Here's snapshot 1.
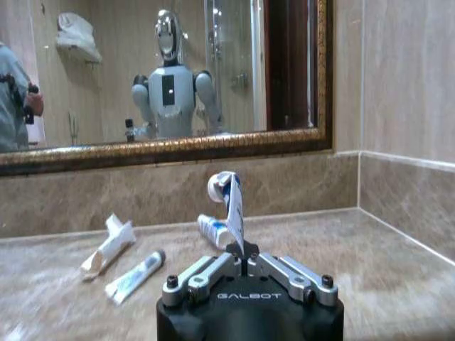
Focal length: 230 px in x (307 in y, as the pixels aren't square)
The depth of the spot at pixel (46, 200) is 62 cm.
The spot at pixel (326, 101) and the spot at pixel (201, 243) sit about 43 cm from each other.
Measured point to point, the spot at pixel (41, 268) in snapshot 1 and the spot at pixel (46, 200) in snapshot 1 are 20 cm apart.
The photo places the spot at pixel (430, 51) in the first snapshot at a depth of 44 cm.
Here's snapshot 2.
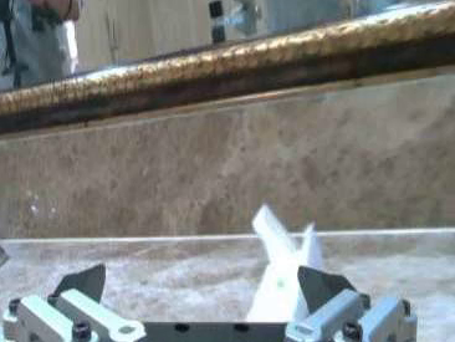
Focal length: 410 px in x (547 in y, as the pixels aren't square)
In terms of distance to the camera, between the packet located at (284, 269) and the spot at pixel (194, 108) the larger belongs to the spot at pixel (194, 108).
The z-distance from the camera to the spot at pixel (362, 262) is 43 cm.
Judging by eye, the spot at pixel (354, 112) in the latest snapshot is 45 cm from the camera.
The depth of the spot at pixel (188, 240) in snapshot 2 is 52 cm.
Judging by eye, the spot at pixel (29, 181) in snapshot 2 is 58 cm from the camera.
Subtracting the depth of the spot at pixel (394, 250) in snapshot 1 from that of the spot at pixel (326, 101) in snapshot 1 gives 17 cm.
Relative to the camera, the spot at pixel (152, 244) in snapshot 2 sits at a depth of 53 cm.
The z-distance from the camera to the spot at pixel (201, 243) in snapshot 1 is 53 cm.
